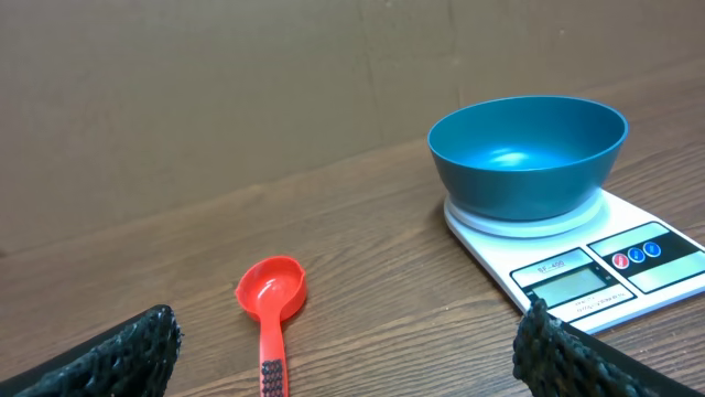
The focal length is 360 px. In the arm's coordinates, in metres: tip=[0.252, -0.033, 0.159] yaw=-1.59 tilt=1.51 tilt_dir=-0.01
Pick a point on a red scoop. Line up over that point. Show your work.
Red scoop: at (270, 291)
Going straight down, the gripper lands: below the image
Gap right in the image ≈ -0.114 m
Gap up in the image ≈ 0.192 m
Image right, in the arm's axes = (cos(yaw), sin(yaw)) = (cos(-1.59), sin(-1.59)) = (-0.019, -1.000)
Image up, in the arm's axes = (-sin(yaw), cos(yaw)) = (1.000, -0.019)
Move = gap right × image right + gap up × image up = -0.114 × (-0.019, -1.000) + 0.192 × (1.000, -0.019) = (0.194, 0.110) m
Target = tip + move = (0.252, -0.033) + (0.194, 0.110) = (0.446, 0.077) m
Length of the move = √(0.194² + 0.110²) = 0.223 m
Lined up already (within 0.02 m)? 0.223 ≥ 0.02, so no
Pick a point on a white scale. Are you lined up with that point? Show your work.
White scale: at (600, 259)
Going straight down, the gripper lands: below the image
Gap right in the image ≈ 0.173 m
Gap up in the image ≈ 0.156 m
Image right, in the arm's axes = (cos(yaw), sin(yaw)) = (cos(-1.59), sin(-1.59)) = (-0.019, -1.000)
Image up, in the arm's axes = (-sin(yaw), cos(yaw)) = (1.000, -0.019)
Move = gap right × image right + gap up × image up = 0.173 × (-0.019, -1.000) + 0.156 × (1.000, -0.019) = (0.153, -0.176) m
Target = tip + move = (0.252, -0.033) + (0.153, -0.176) = (0.405, -0.209) m
Length of the move = √(0.153² + (-0.176)²) = 0.233 m
Lined up (within 0.02 m)? 0.233 ≥ 0.02, so no
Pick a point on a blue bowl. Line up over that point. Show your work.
Blue bowl: at (524, 149)
Going straight down, the gripper lands: below the image
Gap right in the image ≈ 0.173 m
Gap up in the image ≈ 0.306 m
Image right, in the arm's axes = (cos(yaw), sin(yaw)) = (cos(-1.59), sin(-1.59)) = (-0.019, -1.000)
Image up, in the arm's axes = (-sin(yaw), cos(yaw)) = (1.000, -0.019)
Move = gap right × image right + gap up × image up = 0.173 × (-0.019, -1.000) + 0.306 × (1.000, -0.019) = (0.303, -0.179) m
Target = tip + move = (0.252, -0.033) + (0.303, -0.179) = (0.555, -0.212) m
Length of the move = √(0.303² + (-0.179)²) = 0.352 m
Lined up already (within 0.02 m)? 0.352 ≥ 0.02, so no
